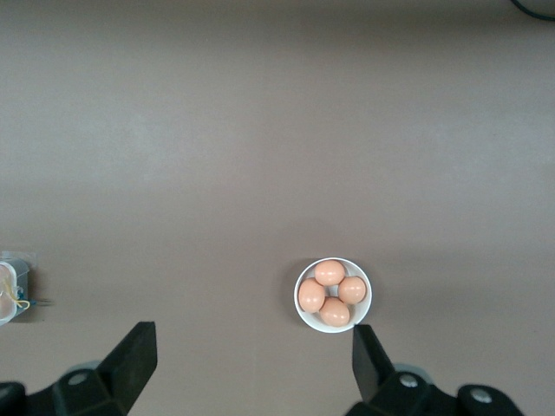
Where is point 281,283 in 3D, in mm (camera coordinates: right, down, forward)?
(3, 124, 560)

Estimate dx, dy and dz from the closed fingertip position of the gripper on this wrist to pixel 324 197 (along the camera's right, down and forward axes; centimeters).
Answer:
(8.4, -8.0, 38.4)

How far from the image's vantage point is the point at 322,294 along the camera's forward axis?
0.512 m

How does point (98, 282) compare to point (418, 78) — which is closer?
point (418, 78)

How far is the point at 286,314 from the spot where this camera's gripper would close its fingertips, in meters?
0.417

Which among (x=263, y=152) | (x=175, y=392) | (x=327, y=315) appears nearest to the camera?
(x=327, y=315)

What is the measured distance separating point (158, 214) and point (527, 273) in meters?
0.621

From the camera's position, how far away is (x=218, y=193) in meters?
0.550

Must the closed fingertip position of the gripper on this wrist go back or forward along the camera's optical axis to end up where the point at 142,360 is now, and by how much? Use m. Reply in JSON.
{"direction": "back", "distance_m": 0.030}

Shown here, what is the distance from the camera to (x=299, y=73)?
1.748ft

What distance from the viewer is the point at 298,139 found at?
0.541m

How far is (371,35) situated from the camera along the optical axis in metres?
0.527

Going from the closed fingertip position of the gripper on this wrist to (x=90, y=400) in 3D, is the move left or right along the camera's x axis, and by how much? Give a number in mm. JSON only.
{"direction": "left", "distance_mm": 44}

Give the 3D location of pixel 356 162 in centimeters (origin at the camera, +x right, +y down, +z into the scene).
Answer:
(12.5, -7.6, 54.3)

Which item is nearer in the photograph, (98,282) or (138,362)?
(138,362)

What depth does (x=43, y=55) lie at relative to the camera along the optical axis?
536 mm

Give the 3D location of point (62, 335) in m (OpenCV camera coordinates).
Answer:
(-0.375, 0.218, 0.573)

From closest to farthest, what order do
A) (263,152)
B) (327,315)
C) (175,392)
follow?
(327,315) → (263,152) → (175,392)

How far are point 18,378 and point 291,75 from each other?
27.34 inches

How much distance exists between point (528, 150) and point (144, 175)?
62.6 cm

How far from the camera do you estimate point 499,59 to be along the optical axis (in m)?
0.527

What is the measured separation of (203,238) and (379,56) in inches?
16.06

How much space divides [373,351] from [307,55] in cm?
50.4

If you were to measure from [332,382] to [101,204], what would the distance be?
493mm

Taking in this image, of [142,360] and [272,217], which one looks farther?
[272,217]

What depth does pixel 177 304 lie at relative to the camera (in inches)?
22.28

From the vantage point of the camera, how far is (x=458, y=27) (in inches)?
20.65
